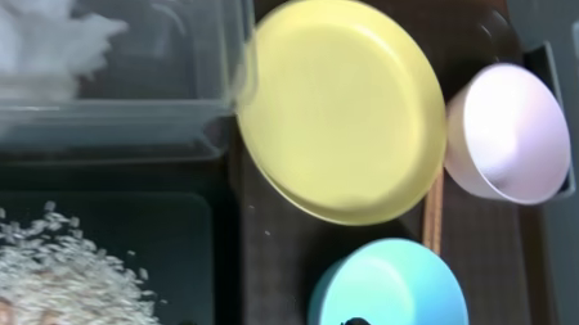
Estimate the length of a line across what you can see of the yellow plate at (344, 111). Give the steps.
Real size ≈ 18.0 cm
Edge pixels: (322, 217), (370, 6)
Size in pixels = √((370 - 322)² + (217 - 6)²) = 216 px
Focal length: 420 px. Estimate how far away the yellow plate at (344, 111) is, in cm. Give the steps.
Distance = focal length × real size / size in pixels = 420 × 18.0 / 216 = 35.0 cm
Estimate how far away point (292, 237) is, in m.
0.317
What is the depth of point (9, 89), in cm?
23.5
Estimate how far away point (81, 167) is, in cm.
25.0
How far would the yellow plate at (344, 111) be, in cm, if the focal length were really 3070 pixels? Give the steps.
Distance = focal length × real size / size in pixels = 3070 × 18.0 / 216 = 255.8 cm
